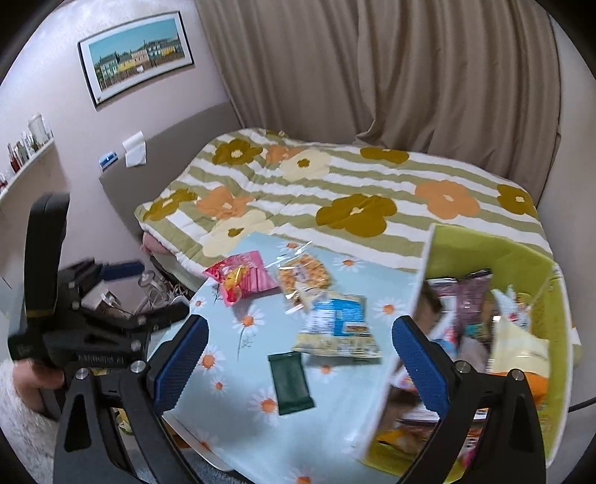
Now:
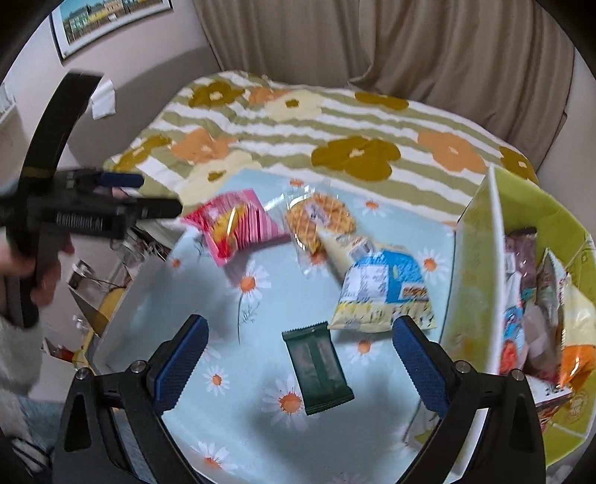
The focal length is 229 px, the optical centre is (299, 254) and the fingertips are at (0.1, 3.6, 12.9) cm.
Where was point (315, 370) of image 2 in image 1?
[288, 383]
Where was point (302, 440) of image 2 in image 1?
[274, 433]
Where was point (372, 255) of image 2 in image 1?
[324, 302]
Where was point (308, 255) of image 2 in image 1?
[293, 302]
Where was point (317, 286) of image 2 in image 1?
[297, 324]
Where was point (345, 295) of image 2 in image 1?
[304, 328]
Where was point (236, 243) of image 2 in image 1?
[240, 292]
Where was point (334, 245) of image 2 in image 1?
[303, 296]
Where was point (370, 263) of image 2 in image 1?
[322, 307]
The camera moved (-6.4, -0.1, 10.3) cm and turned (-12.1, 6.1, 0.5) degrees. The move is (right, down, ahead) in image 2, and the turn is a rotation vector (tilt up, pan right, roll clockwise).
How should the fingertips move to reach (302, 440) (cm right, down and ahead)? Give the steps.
Same point in image 1: (274, 433)
Lens distortion: too large to triangulate
Depth by eye ≈ 18.0 cm
Right of the camera ≈ 0.3 cm
Down from the camera ≈ 19.3 cm
Offset = (right, down, depth) − fingertips = (0.3, 19.3, 18.0) − (0.1, 3.6, 12.9) = (0.2, 15.7, 5.1) cm
Between the fingers? no
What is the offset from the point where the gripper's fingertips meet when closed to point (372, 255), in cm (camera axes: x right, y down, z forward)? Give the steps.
Same point in image 1: (324, 302)
Lens distortion: small
With the camera's turn undone = (324, 302) rotated by (12.1, -6.1, -0.5) degrees = (299, 253)
Parallax in x = 299 − 372 = -73 px
Pixels from centre = 299 − 299 = 0 px
Depth = (focal length × move right − pixels from centre × move ahead) / parallax = (229 × (-6.4) − 0 × 10.3) / (-73) = (-1465.6 − 0) / (-73) = -1465.6 / (-73) = 20.1 cm
Right of the camera ≈ 6.6 cm
Down from the camera ≈ 0.0 cm
Offset = (right, down, depth) − fingertips = (6.6, 0.0, 20.1) − (0.1, 3.6, 12.9) = (6.5, -3.6, 7.2) cm
Between the fingers? no
